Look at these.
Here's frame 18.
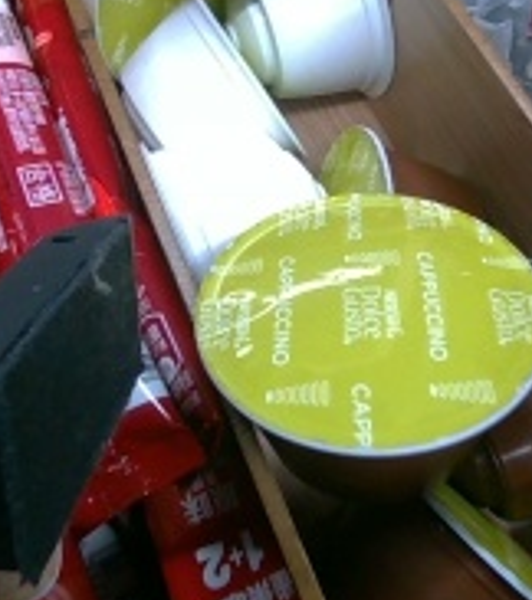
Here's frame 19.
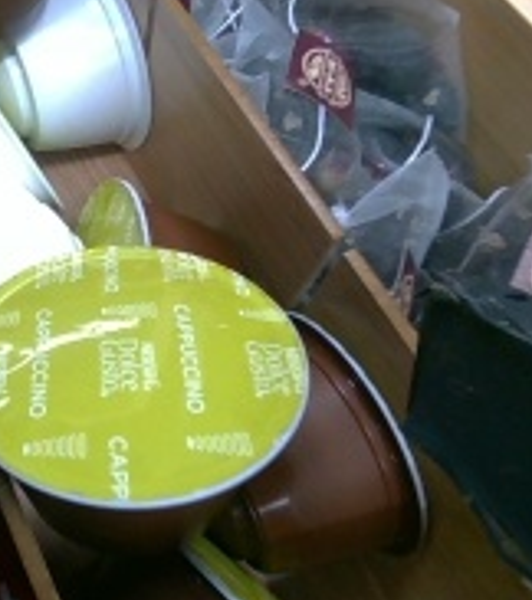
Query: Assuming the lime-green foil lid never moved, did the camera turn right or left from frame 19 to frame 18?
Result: Left.
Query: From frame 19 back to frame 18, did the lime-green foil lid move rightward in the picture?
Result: Yes.
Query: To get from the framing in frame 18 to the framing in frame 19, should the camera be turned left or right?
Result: Right.
